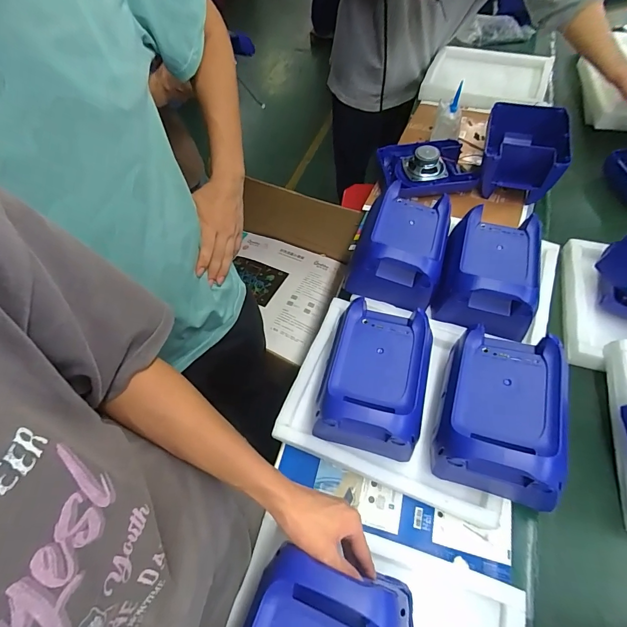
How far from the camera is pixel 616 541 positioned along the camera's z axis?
54.3cm

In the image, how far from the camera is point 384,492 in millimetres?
577

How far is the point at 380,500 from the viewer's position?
571 mm

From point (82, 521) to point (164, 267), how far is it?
33.6 centimetres

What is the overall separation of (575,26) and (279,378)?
1145 mm

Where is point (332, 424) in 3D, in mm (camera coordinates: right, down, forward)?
(27, 160, 527)

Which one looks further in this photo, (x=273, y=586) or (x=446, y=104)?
(x=446, y=104)

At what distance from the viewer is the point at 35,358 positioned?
23.1cm

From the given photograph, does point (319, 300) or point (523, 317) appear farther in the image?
point (319, 300)

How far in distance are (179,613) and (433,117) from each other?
4.174ft

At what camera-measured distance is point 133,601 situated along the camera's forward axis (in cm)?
30.7

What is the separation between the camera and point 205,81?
0.580 m

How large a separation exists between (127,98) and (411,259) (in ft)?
1.478

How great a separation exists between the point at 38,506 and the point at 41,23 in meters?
0.394

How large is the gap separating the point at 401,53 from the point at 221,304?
978mm

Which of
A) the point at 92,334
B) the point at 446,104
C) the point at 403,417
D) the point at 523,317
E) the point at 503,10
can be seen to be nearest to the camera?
the point at 92,334

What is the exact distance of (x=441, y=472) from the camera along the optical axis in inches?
21.62

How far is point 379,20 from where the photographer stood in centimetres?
102.0

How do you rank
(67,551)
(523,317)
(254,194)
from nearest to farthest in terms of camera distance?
(67,551) < (523,317) < (254,194)

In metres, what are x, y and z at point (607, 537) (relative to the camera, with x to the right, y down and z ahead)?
(0.443, 0.337, 0.553)

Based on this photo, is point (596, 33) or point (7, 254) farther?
point (596, 33)

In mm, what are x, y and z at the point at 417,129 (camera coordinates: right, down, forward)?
(304, -539, 1075)

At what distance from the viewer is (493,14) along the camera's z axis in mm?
1311
